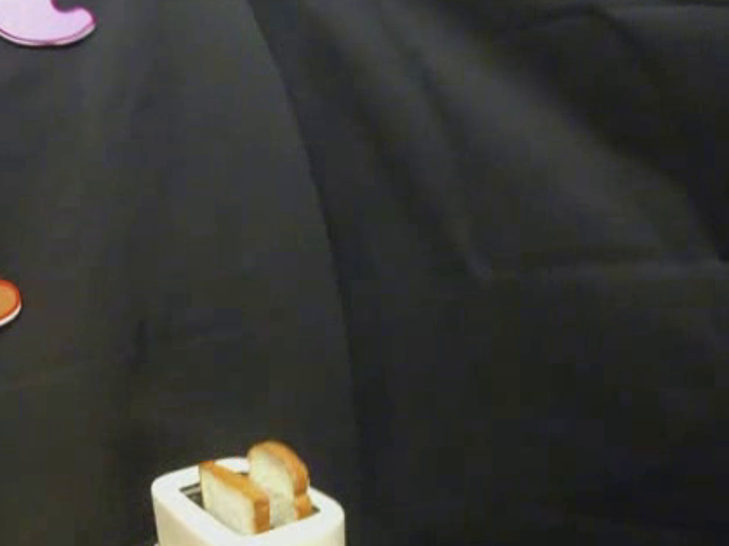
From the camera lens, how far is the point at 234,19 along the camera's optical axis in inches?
34.60

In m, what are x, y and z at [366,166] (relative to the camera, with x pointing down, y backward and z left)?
(-0.183, -0.847, -0.014)

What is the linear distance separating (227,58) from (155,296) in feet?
1.551

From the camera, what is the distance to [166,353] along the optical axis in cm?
71.3

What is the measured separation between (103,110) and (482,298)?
0.580 metres

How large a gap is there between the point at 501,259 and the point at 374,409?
0.334m

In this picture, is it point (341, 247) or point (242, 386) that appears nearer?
point (242, 386)

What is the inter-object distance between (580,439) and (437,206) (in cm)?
38.1

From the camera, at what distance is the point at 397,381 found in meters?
0.827

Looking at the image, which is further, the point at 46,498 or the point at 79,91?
the point at 79,91

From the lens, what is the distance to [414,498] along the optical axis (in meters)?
0.798

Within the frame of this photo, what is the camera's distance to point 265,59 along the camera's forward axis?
0.900 metres

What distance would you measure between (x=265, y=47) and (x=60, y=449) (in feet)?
2.666

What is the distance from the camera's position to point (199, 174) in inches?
30.77

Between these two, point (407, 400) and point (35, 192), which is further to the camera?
point (407, 400)

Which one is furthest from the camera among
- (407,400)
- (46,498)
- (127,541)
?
(407,400)

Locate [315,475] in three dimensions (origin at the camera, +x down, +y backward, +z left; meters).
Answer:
(0.370, -0.858, 0.067)

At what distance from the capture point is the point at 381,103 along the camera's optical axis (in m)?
0.819

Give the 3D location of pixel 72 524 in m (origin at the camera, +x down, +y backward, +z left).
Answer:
(0.380, -0.593, 0.376)

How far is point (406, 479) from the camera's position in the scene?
0.812 metres

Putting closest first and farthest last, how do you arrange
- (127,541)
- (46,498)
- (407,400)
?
(46,498) < (127,541) < (407,400)

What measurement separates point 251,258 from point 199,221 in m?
0.099

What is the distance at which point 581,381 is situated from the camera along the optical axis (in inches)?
25.83
